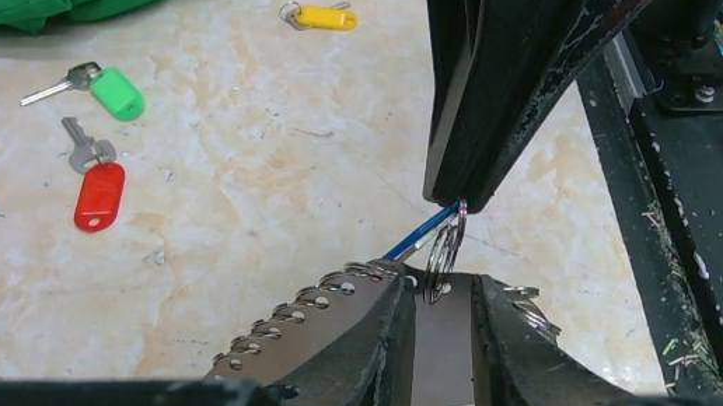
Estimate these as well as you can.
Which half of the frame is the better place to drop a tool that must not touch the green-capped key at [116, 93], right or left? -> right
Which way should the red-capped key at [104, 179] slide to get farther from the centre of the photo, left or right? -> left
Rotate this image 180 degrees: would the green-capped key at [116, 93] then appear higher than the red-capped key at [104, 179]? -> no
